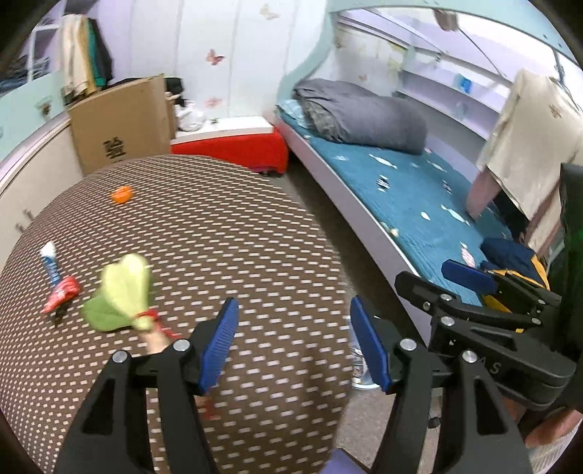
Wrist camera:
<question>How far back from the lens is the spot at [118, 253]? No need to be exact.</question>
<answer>20 centimetres</answer>
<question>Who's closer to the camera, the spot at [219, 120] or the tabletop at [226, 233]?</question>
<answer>The tabletop at [226, 233]</answer>
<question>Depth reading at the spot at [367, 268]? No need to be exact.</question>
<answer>114 centimetres</answer>
